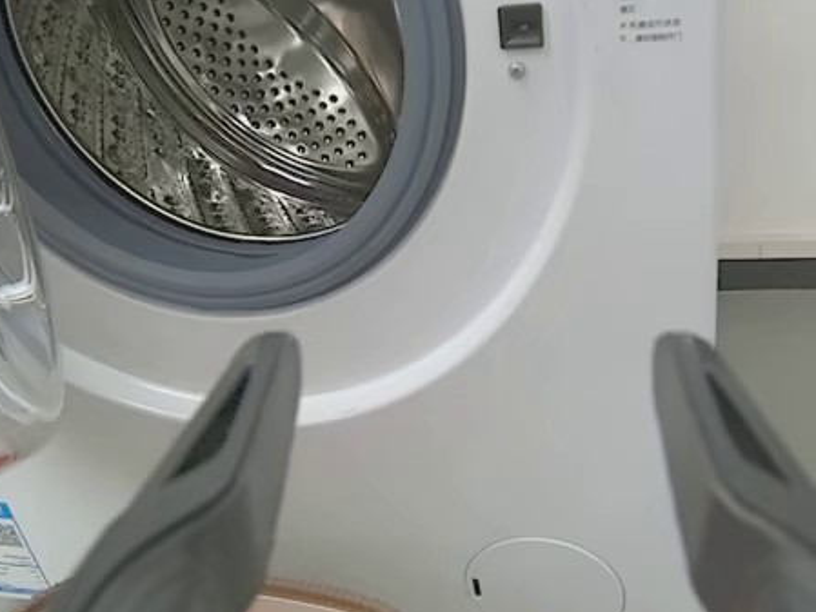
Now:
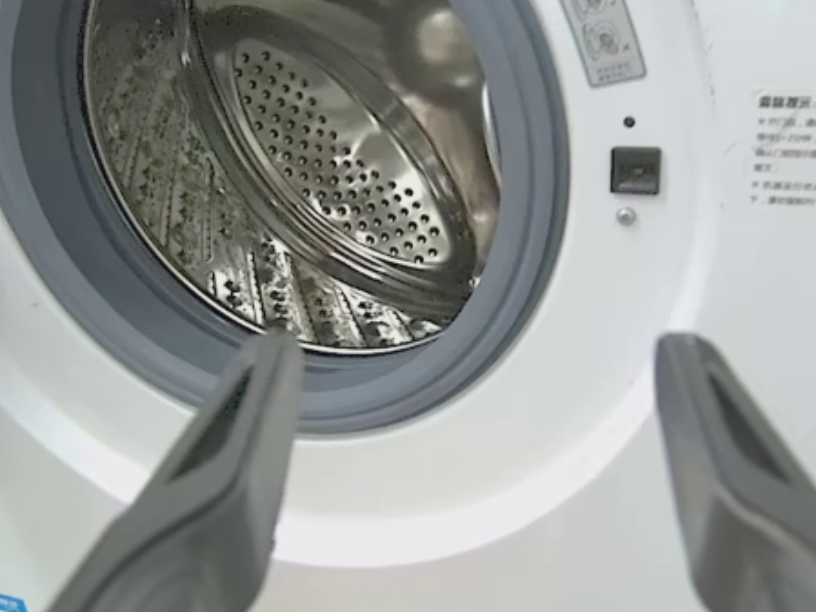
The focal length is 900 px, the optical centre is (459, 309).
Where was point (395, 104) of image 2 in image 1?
[311, 12]
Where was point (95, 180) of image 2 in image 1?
[28, 95]
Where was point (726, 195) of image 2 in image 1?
[599, 38]
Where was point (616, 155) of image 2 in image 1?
[502, 13]
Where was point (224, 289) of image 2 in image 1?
[163, 199]
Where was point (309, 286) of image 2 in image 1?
[245, 196]
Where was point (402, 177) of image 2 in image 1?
[326, 85]
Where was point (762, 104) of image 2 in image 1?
out of view
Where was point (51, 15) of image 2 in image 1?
out of view
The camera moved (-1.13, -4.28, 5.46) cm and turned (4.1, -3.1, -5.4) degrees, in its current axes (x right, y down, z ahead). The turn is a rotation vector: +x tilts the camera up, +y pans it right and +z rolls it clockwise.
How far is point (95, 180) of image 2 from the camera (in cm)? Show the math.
In image 1: (28, 95)
Lens distortion: small
Corrected for the turn = (28, 95) rotated by (-4.1, 3.1, 5.4) degrees = (110, 130)
Parallax in y = 130 - 180 = -50 px
Pixels from centre = 130 - 309 = -179 px
Depth = (focal length · move down - pixels from centre · move ahead) / parallax = (900 · (-4.28) - (-179) · 5.46) / (-50) = (-3852 - (-977.34)) / (-50) = -2874.66 / (-50) = 57.5 cm
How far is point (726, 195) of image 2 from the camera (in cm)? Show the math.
In image 1: (599, 38)
Lens distortion: small
Corrected for the turn = (599, 38) rotated by (-4.1, 3.1, 5.4) degrees = (668, 121)
Parallax in y = 121 - 195 = -74 px
Pixels from centre = 121 - 309 = -188 px
Depth = (focal length · move down - pixels from centre · move ahead) / parallax = (900 · (-4.28) - (-188) · 5.46) / (-74) = (-3852 - (-1026.48)) / (-74) = -2825.52 / (-74) = 38.2 cm
